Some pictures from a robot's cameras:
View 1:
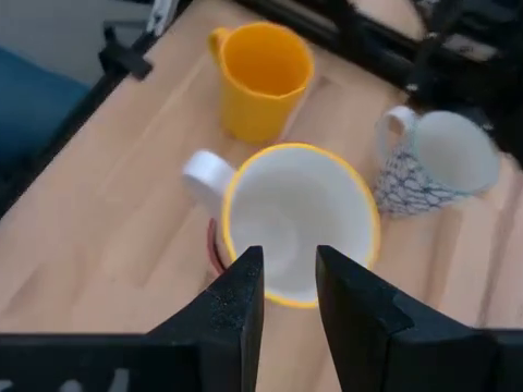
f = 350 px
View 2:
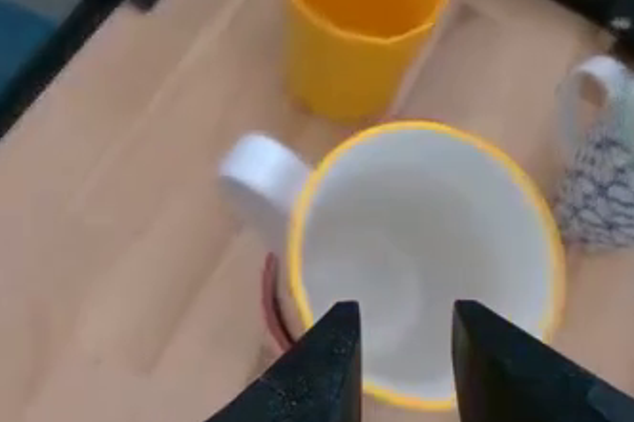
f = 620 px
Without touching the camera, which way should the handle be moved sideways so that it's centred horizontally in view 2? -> left
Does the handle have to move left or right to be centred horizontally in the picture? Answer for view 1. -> left
